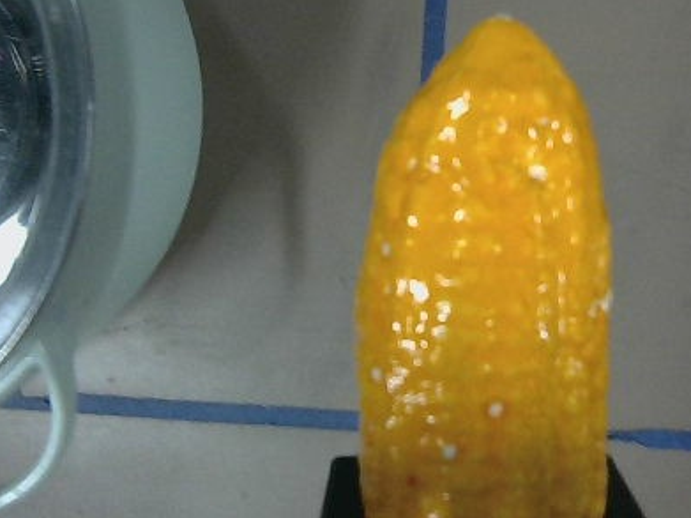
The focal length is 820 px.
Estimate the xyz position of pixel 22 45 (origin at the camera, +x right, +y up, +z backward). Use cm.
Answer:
(-12.4, 8.3, -32.1)

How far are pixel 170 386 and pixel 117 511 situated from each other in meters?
0.069

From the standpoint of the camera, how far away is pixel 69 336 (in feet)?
0.953

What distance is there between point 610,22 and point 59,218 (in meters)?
0.242

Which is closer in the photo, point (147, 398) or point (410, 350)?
point (410, 350)

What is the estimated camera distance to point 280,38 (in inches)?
14.43

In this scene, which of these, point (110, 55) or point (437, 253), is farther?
point (110, 55)

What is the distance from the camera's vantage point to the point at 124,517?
41.7 cm

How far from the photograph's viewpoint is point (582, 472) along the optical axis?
0.136 meters

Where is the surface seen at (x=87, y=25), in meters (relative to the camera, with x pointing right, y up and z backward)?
(-0.077, 0.070, -0.249)

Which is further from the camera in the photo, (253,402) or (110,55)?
(253,402)

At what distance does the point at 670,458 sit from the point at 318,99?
0.236m

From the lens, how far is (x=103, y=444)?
41.1 cm

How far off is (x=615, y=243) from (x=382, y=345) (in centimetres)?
25.5

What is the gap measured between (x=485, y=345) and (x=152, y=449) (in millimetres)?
308

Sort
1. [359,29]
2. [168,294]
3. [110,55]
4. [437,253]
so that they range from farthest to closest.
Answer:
1. [168,294]
2. [359,29]
3. [110,55]
4. [437,253]

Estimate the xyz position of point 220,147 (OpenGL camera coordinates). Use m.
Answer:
(-0.057, 0.051, -0.379)

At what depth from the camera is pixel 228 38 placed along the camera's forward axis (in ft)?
1.211

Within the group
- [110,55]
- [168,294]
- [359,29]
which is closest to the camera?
[110,55]

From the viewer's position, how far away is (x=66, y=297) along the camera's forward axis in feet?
0.904

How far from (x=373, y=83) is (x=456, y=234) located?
24.1cm

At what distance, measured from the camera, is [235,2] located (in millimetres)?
366

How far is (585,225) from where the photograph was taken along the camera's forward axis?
0.140 metres
